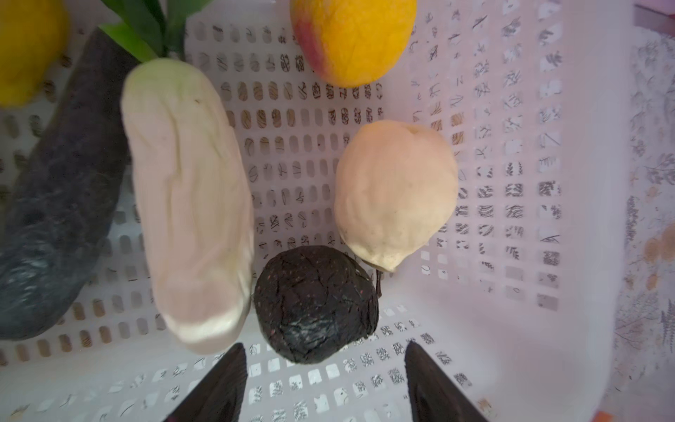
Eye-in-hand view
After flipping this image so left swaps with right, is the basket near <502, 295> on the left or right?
left
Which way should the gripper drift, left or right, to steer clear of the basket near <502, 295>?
left
